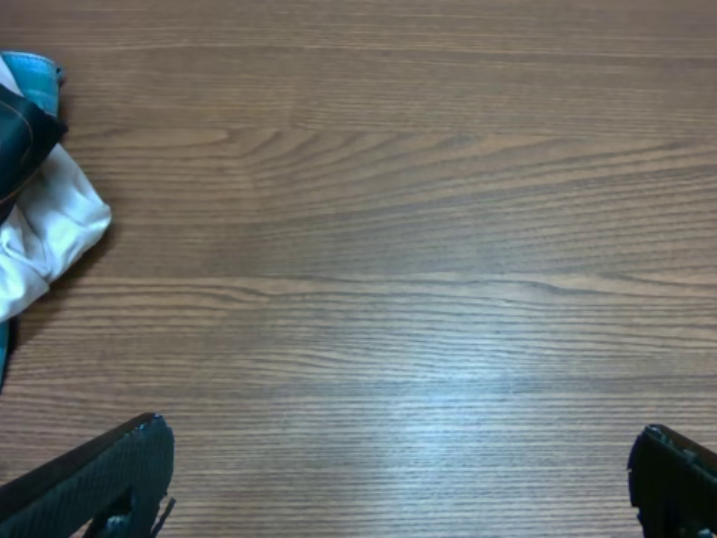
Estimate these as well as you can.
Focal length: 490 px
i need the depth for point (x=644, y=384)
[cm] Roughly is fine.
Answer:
Around 30 centimetres.
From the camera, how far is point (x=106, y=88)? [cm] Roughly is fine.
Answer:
Point (x=106, y=88) sits about 40 centimetres away.
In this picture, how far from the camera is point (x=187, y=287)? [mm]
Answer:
328 millimetres, roughly.
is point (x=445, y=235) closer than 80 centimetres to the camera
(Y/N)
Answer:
Y
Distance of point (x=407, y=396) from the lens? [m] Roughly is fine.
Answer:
Point (x=407, y=396) sits about 0.30 metres away.
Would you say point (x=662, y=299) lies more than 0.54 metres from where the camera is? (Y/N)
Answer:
N
